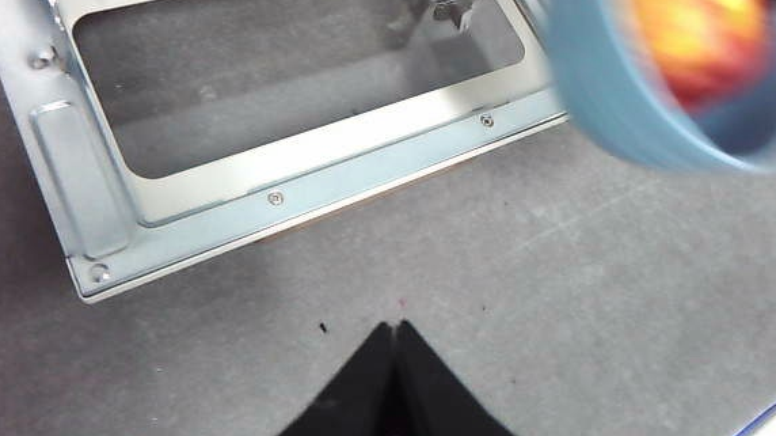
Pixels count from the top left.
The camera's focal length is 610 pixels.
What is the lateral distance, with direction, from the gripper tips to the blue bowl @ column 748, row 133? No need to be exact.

right: 15 centimeters

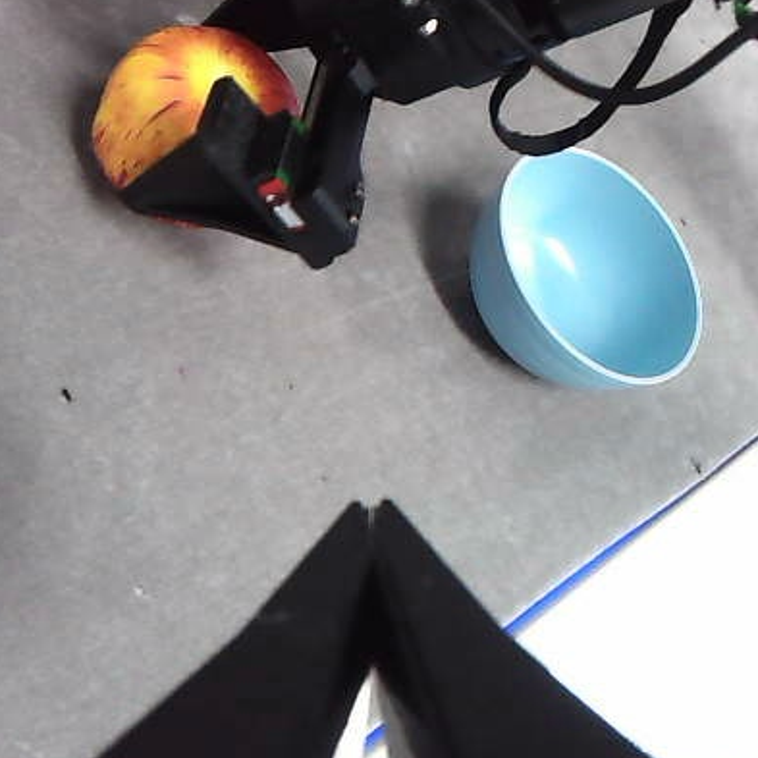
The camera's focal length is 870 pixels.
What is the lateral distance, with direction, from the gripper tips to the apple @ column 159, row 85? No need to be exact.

left: 8 centimeters

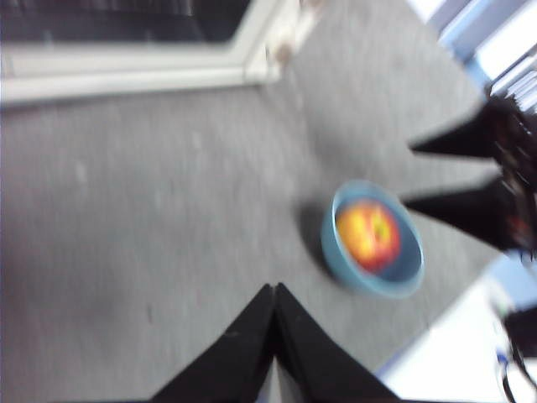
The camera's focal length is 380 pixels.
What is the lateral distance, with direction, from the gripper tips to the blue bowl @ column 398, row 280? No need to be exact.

right: 13 centimeters

